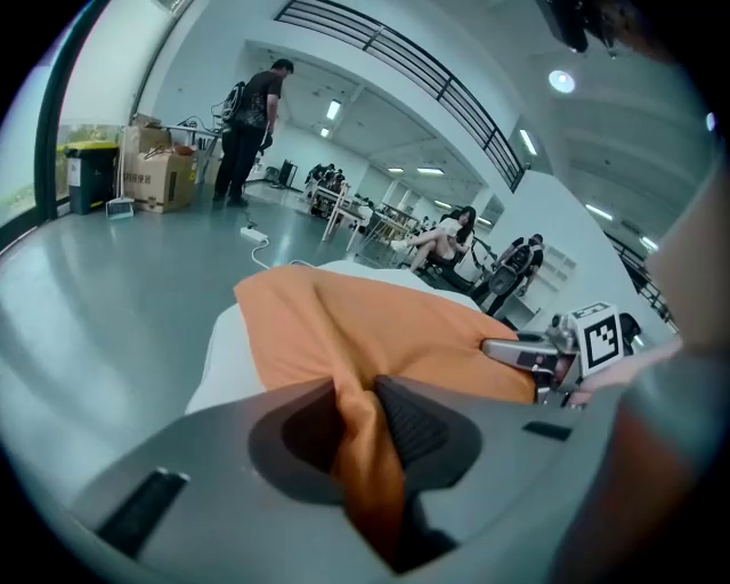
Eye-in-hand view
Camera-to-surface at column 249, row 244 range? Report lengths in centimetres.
111

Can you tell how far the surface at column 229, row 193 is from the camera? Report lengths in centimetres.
155

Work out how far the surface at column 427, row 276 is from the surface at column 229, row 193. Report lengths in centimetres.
273

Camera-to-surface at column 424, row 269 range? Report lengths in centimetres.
223

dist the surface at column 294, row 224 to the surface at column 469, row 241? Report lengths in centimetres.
223

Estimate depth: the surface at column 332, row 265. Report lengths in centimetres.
65

